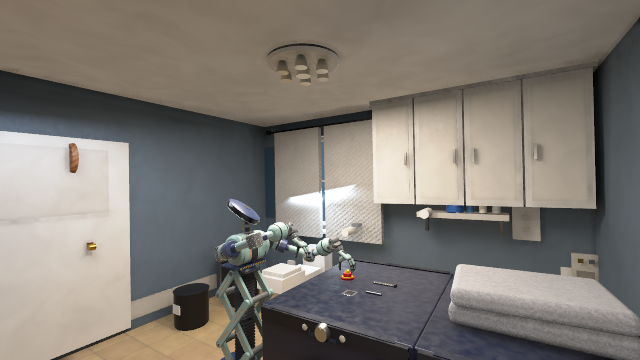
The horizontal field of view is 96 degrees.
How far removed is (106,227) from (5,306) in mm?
918

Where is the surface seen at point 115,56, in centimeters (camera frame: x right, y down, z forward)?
(-157.3, -95.0, 222.2)

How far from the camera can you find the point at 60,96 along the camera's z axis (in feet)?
9.073

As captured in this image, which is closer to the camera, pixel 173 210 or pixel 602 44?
pixel 602 44

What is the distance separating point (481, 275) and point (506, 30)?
161.4 centimetres

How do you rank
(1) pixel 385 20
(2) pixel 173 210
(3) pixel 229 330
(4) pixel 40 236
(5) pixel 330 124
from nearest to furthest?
(1) pixel 385 20 → (3) pixel 229 330 → (4) pixel 40 236 → (2) pixel 173 210 → (5) pixel 330 124

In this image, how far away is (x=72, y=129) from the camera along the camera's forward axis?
2.838m

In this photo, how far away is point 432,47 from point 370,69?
22.28 inches

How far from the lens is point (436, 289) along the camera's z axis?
1.859 meters

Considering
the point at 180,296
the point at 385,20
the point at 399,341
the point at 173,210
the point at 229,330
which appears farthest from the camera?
the point at 173,210

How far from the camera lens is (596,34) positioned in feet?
6.616

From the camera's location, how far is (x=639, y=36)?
1816 millimetres

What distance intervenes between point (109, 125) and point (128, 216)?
3.301 ft

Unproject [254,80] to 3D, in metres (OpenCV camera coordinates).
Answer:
(-0.634, -0.963, 2.796)

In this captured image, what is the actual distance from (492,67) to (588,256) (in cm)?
203.2

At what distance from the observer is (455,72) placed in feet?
8.804

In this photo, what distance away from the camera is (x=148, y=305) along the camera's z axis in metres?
3.387

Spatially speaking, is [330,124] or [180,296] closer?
[180,296]

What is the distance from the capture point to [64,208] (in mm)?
2735

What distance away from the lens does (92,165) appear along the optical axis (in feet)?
9.607

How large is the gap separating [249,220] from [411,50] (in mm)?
1762

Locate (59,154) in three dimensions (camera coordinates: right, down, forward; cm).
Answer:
(-244.7, -24.0, 271.2)

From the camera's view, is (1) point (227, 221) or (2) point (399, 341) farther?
(1) point (227, 221)
